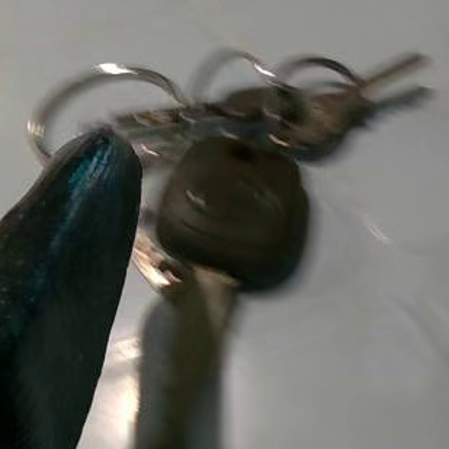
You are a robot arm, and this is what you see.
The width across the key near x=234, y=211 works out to 3 centimeters.
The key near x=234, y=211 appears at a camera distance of 13 centimeters.
